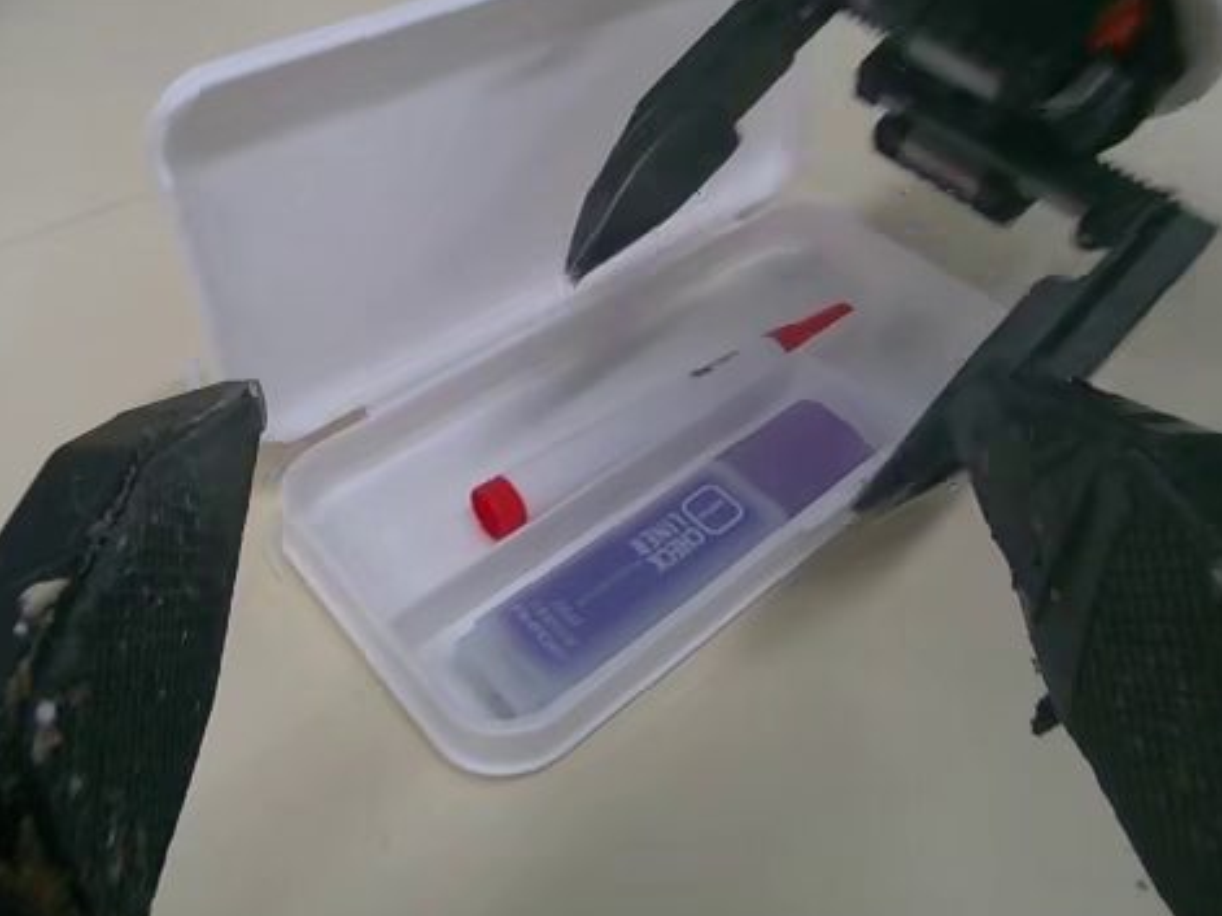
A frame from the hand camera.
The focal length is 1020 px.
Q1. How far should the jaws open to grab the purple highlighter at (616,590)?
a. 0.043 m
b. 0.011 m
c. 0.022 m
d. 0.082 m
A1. c

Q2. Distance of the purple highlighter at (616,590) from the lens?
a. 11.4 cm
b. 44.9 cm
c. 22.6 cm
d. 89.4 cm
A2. c

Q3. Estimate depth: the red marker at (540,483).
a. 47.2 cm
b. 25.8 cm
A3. b

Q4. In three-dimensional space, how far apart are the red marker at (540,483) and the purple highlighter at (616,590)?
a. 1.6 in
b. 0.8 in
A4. a

